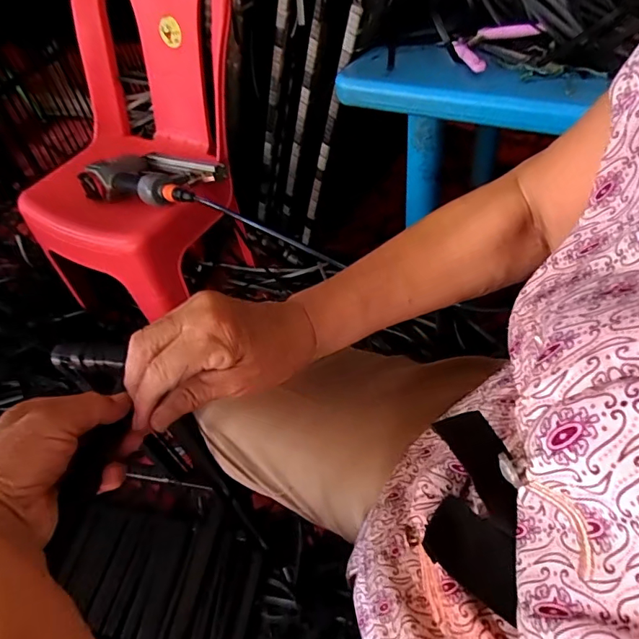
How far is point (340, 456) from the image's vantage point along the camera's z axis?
0.397 metres

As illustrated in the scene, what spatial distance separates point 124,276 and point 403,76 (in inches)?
21.59

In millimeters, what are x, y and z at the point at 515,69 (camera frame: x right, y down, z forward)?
(260, -332, 637)

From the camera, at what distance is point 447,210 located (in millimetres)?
378

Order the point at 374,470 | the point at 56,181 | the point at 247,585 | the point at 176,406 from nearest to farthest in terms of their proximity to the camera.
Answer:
1. the point at 176,406
2. the point at 374,470
3. the point at 247,585
4. the point at 56,181

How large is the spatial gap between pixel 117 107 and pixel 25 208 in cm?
29.1

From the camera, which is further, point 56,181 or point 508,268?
point 56,181

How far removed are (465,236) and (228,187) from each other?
0.579m

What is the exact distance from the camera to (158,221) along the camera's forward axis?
0.805 meters

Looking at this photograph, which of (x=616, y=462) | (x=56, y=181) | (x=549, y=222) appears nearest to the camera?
(x=616, y=462)

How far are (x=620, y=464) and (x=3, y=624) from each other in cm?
23.1

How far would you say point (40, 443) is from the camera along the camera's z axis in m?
0.260

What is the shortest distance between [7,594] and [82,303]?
0.981 metres

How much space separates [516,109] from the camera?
594 millimetres

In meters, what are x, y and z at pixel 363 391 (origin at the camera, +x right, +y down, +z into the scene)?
(0.037, 0.060, 0.397)

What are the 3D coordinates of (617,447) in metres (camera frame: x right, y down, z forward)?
(0.080, 0.034, 0.128)

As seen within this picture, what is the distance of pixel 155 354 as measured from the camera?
298mm

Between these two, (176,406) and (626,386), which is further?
(176,406)

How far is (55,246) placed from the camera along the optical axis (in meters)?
0.863

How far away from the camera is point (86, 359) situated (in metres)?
0.360

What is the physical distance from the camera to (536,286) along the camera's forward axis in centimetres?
27.2

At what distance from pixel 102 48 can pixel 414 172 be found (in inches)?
27.13

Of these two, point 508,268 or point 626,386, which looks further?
point 508,268
